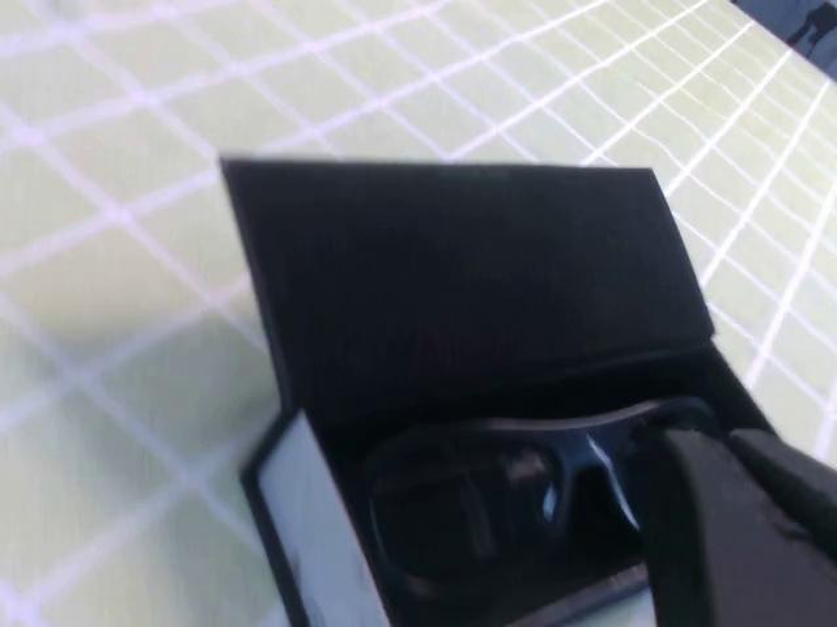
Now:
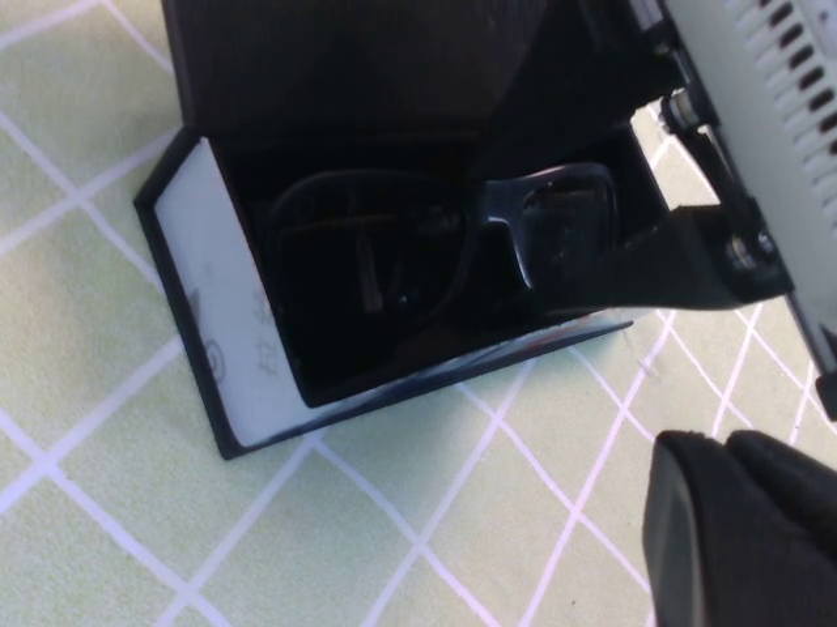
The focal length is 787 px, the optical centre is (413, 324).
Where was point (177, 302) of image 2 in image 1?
[279, 568]
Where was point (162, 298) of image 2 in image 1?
[266, 569]
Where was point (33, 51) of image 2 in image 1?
[153, 352]
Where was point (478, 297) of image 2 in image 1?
[577, 539]
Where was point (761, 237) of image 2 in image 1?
out of view
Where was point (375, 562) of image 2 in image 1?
out of view
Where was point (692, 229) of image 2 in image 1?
moved
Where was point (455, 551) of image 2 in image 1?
out of view
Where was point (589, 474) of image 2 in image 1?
out of view
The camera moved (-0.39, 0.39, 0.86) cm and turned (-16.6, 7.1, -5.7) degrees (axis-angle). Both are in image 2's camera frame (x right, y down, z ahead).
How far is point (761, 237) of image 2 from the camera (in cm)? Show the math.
Match in image 1: out of view, so can't triangulate
Depth ≈ 16.1 cm
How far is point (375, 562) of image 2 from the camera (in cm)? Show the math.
Match in image 1: out of view, so can't triangulate
Depth ≈ 19.1 cm
